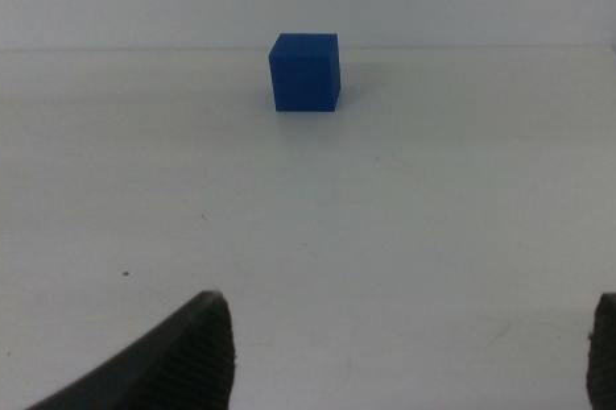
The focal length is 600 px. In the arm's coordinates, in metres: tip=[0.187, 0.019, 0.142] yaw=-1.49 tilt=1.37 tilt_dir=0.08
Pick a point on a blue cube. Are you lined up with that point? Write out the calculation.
Blue cube: pixel (305, 71)
Going straight down, the gripper lands: below the picture
Error right in the picture ≈ -0.072 m
Error up in the picture ≈ 0.381 m
Picture right, in the arm's axes = (cos(yaw), sin(yaw)) = (cos(-1.49), sin(-1.49)) = (0.081, -0.997)
Picture up, in the arm's axes = (-sin(yaw), cos(yaw)) = (0.997, 0.081)
Move = error right × picture right + error up × picture up = -0.072 × (0.081, -0.997) + 0.381 × (0.997, 0.081) = (0.374, 0.103) m
Target = tip + move = (0.187, 0.019) + (0.374, 0.103) = (0.561, 0.122) m
Length of the move = √(0.374² + 0.103²) = 0.388 m
Lined up (within 0.02 m)? 0.388 ≥ 0.02, so no
